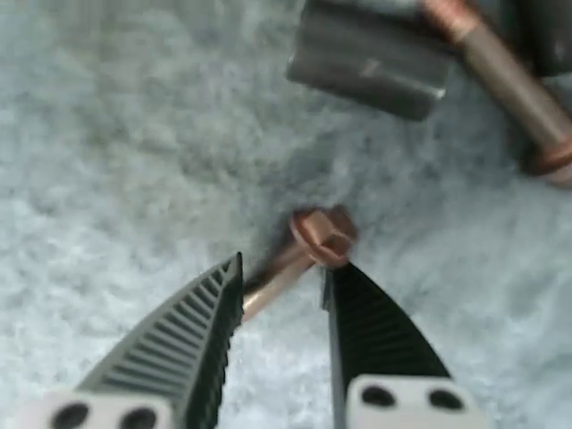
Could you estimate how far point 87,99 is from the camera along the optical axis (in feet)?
0.442

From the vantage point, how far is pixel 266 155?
0.129 metres

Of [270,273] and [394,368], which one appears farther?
[270,273]

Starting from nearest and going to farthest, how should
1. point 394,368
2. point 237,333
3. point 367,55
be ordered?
point 394,368 < point 367,55 < point 237,333

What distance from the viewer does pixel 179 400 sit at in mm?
75

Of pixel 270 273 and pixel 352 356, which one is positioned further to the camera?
pixel 270 273

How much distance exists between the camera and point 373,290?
110 millimetres

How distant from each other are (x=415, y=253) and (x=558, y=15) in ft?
0.243

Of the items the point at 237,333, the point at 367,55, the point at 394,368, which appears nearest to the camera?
the point at 394,368

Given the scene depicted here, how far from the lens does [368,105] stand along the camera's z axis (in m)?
0.115

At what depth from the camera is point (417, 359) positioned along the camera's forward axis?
0.279 feet

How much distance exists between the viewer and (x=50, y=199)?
0.153 metres

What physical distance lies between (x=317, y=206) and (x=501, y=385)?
0.094 m

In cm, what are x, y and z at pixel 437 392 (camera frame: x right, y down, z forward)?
(2.8, 3.3, 7.6)

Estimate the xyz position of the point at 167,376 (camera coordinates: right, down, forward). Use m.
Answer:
(-0.024, 0.032, 0.082)

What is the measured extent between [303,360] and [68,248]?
10.3cm

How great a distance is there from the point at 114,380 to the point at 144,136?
0.082 metres

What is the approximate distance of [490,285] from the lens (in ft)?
0.435

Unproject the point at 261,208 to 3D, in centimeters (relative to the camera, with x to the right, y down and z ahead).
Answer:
(-0.9, -0.3, 13.7)

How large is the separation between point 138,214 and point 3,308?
8.9 cm

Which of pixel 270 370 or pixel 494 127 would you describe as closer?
pixel 494 127

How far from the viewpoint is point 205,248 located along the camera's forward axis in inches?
5.82

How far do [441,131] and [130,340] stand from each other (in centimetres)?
9.9
